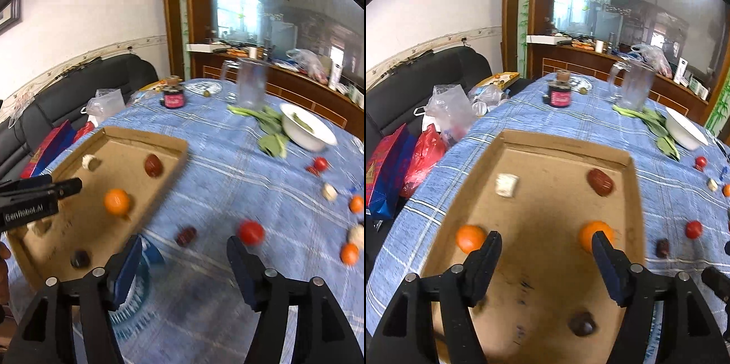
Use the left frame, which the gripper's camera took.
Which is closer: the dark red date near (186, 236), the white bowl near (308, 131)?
the dark red date
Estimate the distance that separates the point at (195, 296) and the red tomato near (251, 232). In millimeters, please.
94 millimeters
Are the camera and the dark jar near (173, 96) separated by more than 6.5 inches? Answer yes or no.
yes
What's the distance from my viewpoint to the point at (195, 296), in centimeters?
15 centimeters
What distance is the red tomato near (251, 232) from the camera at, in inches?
7 inches
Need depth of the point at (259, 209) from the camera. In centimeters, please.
22 centimeters
